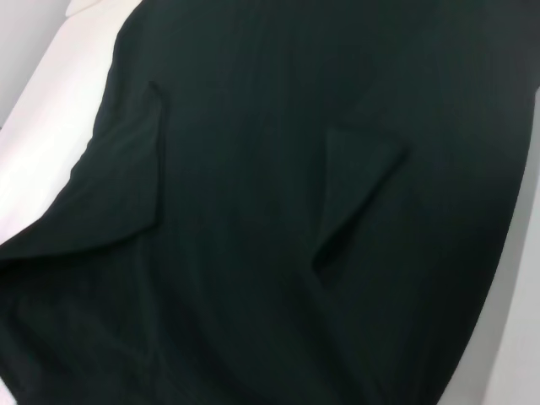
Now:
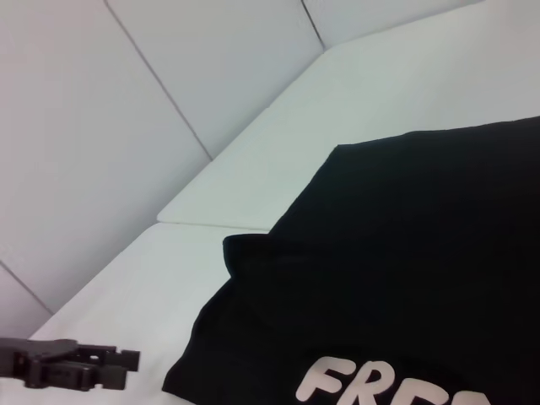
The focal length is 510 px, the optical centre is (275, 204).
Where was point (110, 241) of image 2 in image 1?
[31, 53]
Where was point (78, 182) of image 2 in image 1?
out of view
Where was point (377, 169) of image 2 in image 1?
out of view
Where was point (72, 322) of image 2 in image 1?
[21, 119]
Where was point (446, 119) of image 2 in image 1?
out of view
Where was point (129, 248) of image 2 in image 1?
[48, 49]
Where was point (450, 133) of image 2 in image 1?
out of view
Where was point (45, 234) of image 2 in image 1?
out of view
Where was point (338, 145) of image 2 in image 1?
out of view
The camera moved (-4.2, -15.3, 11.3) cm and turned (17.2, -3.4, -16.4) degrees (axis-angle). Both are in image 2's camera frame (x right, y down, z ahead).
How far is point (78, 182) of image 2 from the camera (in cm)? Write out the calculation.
Same point in image 1: out of view, so can't triangulate
Depth by eye ≈ 84.6 cm
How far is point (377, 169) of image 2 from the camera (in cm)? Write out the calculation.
Same point in image 1: out of view, so can't triangulate
Depth by eye ≈ 62.5 cm
